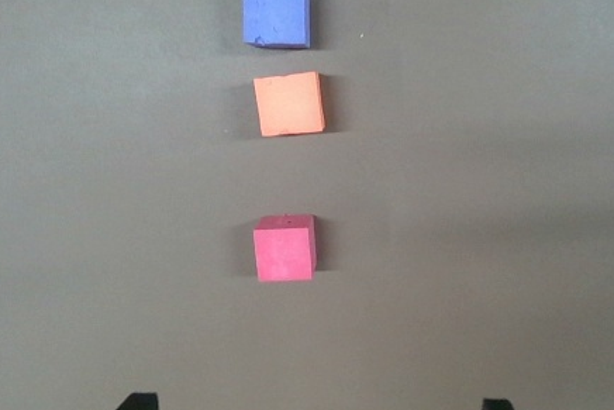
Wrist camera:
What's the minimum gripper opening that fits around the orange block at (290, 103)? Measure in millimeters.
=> 67 mm
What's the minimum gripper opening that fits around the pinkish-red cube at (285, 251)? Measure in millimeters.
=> 67 mm
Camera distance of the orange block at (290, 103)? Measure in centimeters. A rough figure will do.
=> 55 cm
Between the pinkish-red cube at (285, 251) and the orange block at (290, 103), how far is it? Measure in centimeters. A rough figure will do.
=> 16 cm
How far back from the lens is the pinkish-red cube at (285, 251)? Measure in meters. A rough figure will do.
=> 0.59 m
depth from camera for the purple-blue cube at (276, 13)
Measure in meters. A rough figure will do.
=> 0.53 m
